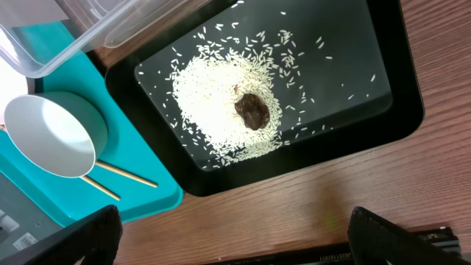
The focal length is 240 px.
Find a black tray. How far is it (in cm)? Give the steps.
Location: (373, 121)
Endpoints: (132, 121), (407, 40)
Size in pixels = sqrt((407 - 132)^2 + (121 - 40)^2) = 287 px
Real size: about 27.3 cm
Depth = focal length * real size / size in pixels = 240 * 27.3 / 287 = 22.8 cm
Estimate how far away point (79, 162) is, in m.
0.33
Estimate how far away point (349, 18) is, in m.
0.21
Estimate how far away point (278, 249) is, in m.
0.38
